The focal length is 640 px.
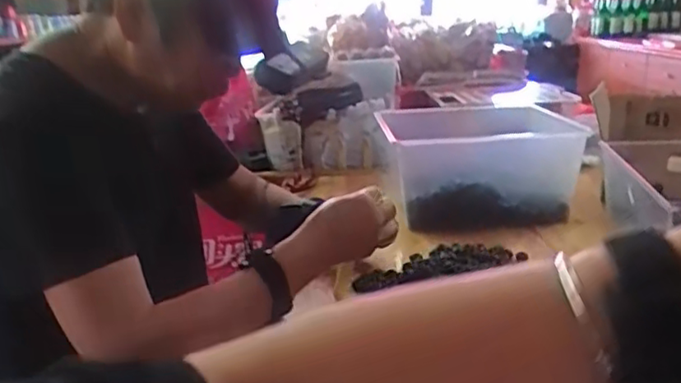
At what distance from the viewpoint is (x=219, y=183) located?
3.133 feet

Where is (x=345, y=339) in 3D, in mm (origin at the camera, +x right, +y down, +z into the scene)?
(2, 58, 250)

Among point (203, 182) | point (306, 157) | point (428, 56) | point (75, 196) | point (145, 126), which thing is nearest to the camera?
point (145, 126)

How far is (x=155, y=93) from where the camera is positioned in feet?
2.351

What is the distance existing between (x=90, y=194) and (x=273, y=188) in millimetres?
287

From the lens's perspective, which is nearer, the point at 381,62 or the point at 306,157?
the point at 306,157

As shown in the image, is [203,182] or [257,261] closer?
[257,261]

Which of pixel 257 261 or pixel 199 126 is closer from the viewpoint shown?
pixel 257 261

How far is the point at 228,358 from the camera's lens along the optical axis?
0.255 meters

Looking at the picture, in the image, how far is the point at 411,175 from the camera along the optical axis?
37.19 inches

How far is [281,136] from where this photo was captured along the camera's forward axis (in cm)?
131.5

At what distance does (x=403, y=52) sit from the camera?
6.353 ft

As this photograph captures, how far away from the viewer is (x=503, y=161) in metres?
0.920

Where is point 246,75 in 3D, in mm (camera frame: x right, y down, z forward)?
(-199, -246, 1352)

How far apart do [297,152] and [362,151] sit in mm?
140

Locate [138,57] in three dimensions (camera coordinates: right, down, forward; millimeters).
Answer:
(-212, -141, 673)

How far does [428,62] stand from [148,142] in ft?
4.116

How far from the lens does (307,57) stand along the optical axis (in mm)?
726

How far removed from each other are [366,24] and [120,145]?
3.852ft

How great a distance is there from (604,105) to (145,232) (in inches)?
31.16

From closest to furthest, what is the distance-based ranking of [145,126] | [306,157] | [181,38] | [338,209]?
[181,38] < [338,209] < [145,126] < [306,157]

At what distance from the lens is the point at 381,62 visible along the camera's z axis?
60.47 inches
